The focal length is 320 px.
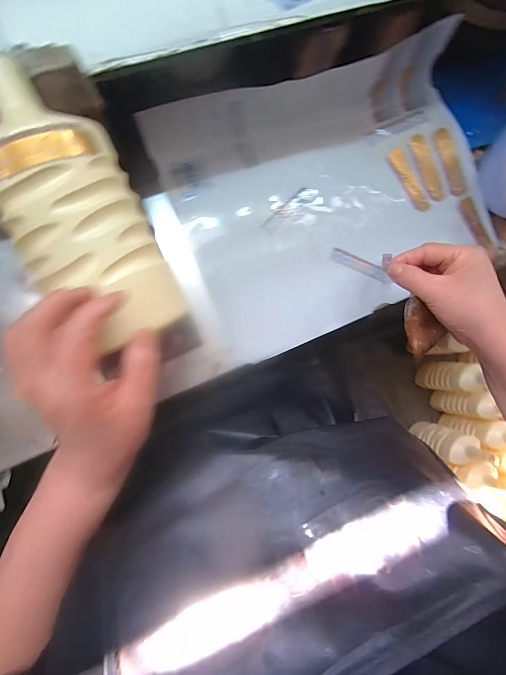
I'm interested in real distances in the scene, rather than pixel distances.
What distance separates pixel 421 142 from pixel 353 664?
537 mm

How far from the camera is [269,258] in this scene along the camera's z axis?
410mm

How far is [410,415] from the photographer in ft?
3.18

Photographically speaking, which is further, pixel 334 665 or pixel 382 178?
pixel 382 178

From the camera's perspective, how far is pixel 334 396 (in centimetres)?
40.7

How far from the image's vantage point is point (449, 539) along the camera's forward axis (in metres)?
0.19

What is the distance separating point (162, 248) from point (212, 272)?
6.5cm

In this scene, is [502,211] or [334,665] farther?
[502,211]

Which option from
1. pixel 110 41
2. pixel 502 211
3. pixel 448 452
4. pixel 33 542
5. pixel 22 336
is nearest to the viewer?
pixel 22 336

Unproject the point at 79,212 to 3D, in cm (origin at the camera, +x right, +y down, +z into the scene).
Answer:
(-13.1, -9.4, 24.0)

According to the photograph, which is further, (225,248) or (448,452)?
(448,452)

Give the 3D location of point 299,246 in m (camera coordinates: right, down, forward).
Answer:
(0.060, -0.118, 0.413)

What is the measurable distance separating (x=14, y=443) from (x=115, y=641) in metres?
0.27

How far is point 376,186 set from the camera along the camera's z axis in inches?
17.00

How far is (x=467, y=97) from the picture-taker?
0.45 meters

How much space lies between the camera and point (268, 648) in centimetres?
15.7

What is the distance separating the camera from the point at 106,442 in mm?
222

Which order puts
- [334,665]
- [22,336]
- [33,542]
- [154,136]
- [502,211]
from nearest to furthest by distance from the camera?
1. [334,665]
2. [22,336]
3. [33,542]
4. [154,136]
5. [502,211]

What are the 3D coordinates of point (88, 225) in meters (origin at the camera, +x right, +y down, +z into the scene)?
(-0.126, -0.086, 0.243)

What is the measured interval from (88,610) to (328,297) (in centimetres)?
37.0

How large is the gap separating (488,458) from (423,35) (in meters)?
0.81

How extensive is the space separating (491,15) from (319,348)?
1.526 feet

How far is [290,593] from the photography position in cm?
17.4
